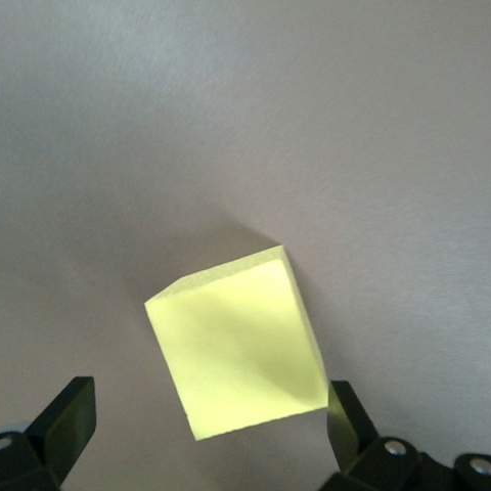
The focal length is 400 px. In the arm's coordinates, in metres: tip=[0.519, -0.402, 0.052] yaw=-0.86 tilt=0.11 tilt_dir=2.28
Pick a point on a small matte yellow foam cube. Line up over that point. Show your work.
Small matte yellow foam cube: pixel (232, 329)
Spot straight below the gripper: (212, 399)
Gap right in the image ≈ 0.010 m
Gap up in the image ≈ 0.031 m
Image right, in the arm's axes = (cos(yaw), sin(yaw)) = (cos(-0.86), sin(-0.86)) = (0.652, -0.758)
Image up, in the arm's axes = (-sin(yaw), cos(yaw)) = (0.758, 0.652)
Move = gap right × image right + gap up × image up = 0.010 × (0.652, -0.758) + 0.031 × (0.758, 0.652) = (0.030, 0.013) m
Target = tip + move = (0.519, -0.402) + (0.030, 0.013) = (0.549, -0.389) m
Distance to move = √(0.030² + 0.013²) = 0.033 m
Lined up to begin with (within 0.02 m)? 0.033 ≥ 0.02, so no
